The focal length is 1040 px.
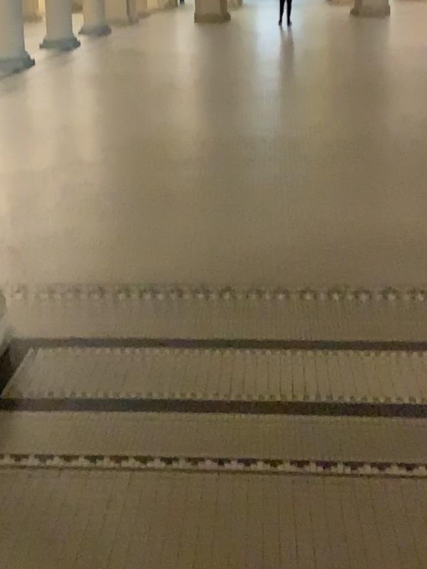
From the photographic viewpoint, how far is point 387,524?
299 centimetres

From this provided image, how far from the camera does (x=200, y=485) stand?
3.20 meters

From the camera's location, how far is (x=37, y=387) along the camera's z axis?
12.8ft

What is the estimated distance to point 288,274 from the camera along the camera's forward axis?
4866mm

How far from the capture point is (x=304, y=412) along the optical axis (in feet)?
12.1

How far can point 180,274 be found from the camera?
4.92 meters

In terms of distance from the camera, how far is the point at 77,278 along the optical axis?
490cm

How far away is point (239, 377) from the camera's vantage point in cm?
395

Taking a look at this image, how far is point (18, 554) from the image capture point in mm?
2851
